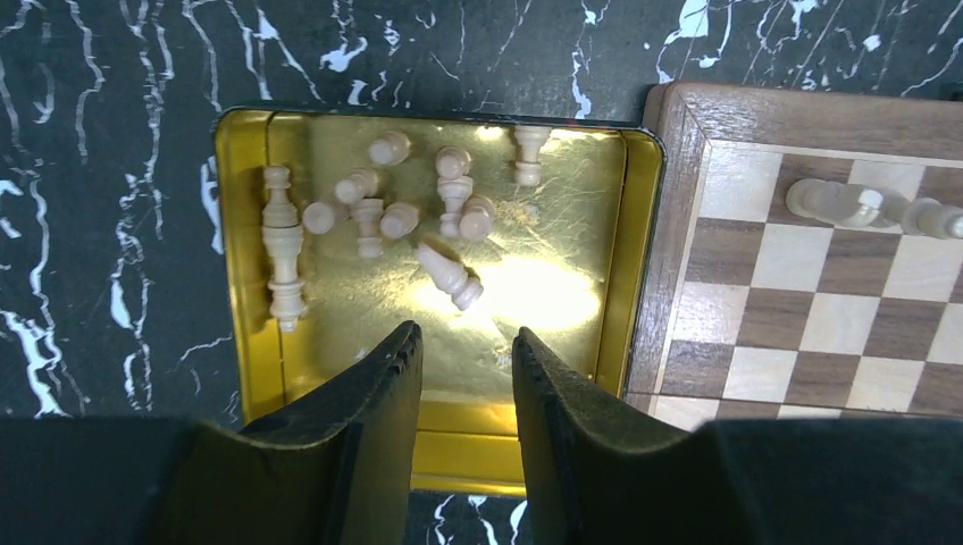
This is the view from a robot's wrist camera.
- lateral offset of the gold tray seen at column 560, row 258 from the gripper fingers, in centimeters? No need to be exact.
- Right 5 centimeters
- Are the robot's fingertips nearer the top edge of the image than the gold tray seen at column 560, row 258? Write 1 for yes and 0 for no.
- 0
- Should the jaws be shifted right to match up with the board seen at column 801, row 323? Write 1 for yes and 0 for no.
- 1
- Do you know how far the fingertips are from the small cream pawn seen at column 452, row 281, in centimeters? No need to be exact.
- 8 centimeters
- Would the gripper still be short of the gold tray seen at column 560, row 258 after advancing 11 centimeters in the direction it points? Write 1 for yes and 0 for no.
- 0
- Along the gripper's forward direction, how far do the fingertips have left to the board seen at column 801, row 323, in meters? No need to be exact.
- 0.05 meters
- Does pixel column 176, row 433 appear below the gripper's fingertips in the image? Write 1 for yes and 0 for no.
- 1
